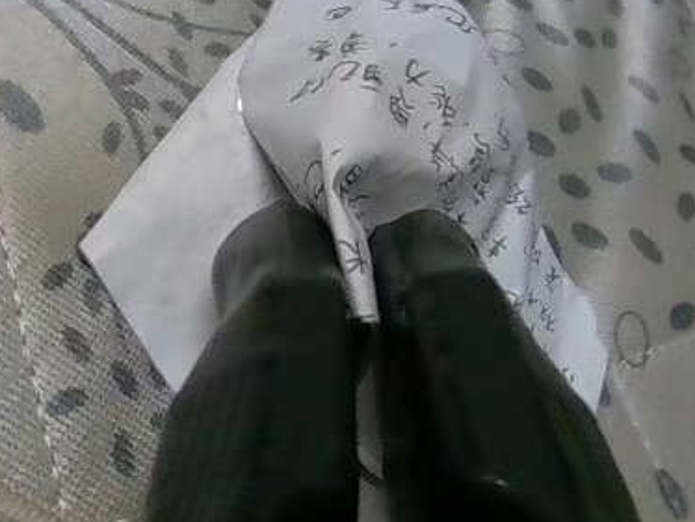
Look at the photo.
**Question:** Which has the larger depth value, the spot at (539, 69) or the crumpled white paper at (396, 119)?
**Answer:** the spot at (539, 69)

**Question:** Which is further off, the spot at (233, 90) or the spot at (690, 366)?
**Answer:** the spot at (690, 366)

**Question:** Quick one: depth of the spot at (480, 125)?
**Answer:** 11.9 centimeters

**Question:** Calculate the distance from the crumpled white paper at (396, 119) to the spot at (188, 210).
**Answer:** 3.2 centimeters

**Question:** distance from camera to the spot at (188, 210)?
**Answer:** 10.7 centimeters

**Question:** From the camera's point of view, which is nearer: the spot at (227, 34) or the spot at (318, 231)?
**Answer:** the spot at (318, 231)

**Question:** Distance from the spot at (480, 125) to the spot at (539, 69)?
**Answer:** 5.4 centimeters

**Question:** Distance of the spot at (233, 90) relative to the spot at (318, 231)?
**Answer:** 3.2 centimeters

